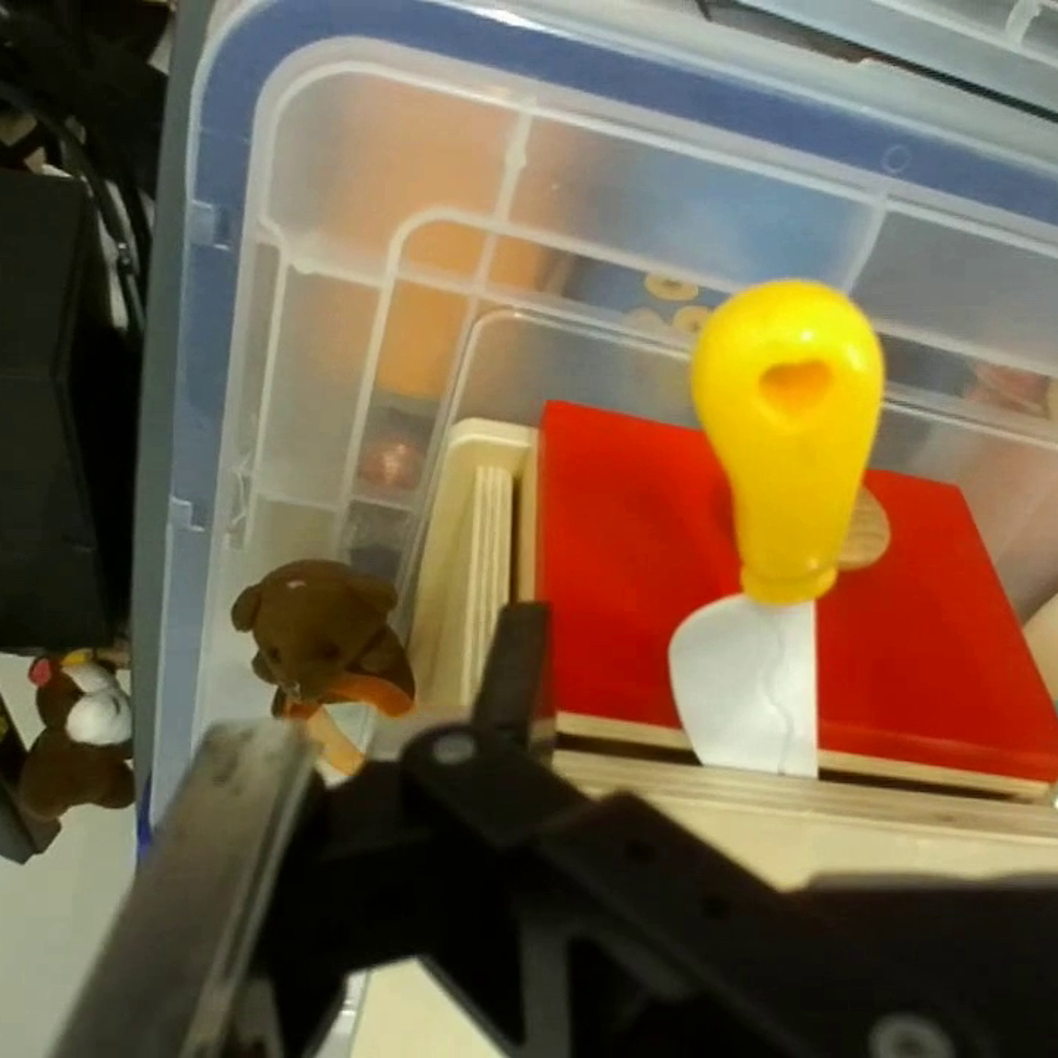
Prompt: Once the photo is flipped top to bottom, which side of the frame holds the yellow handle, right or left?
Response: Right

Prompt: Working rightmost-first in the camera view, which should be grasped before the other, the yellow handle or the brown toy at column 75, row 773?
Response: The yellow handle

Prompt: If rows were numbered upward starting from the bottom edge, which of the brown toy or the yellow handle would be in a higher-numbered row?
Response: The yellow handle

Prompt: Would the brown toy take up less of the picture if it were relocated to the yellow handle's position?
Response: No

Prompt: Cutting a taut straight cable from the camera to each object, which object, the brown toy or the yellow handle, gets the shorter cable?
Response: The yellow handle

